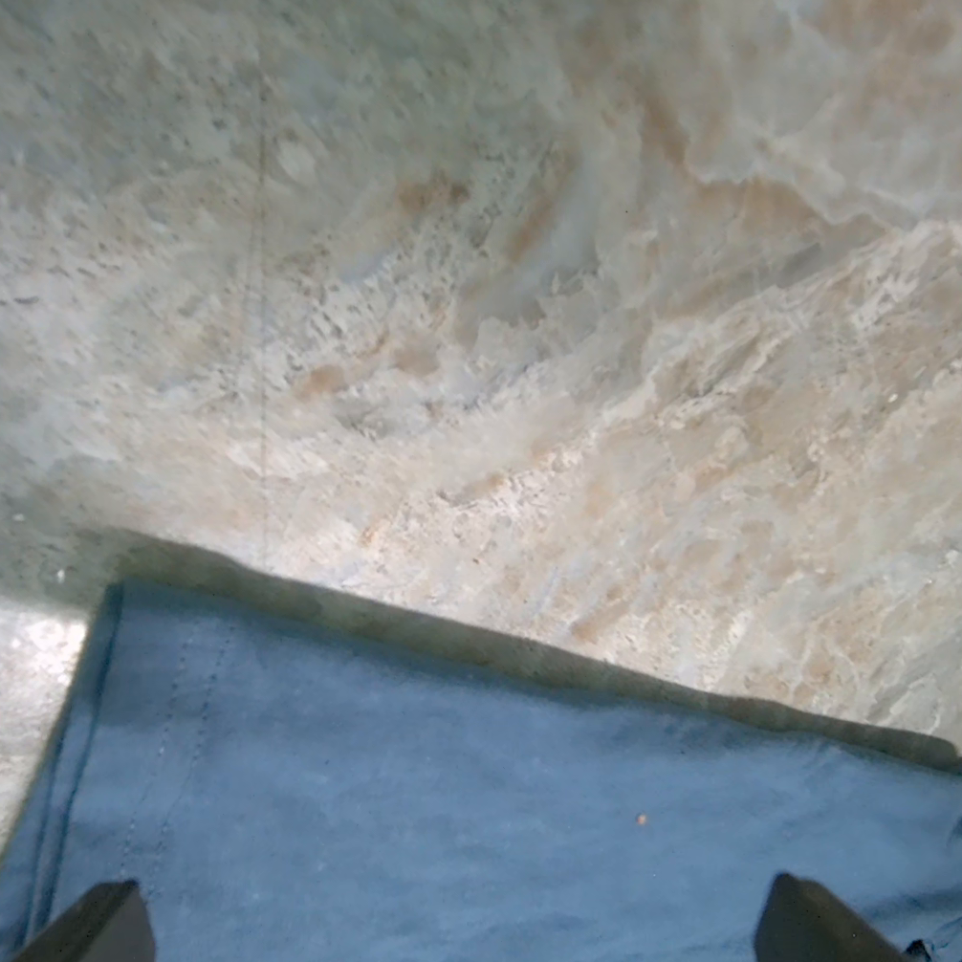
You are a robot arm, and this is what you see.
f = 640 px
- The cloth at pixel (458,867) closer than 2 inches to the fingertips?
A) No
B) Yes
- A)
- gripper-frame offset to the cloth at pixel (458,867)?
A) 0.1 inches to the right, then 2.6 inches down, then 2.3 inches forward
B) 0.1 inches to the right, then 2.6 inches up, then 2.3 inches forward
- A)
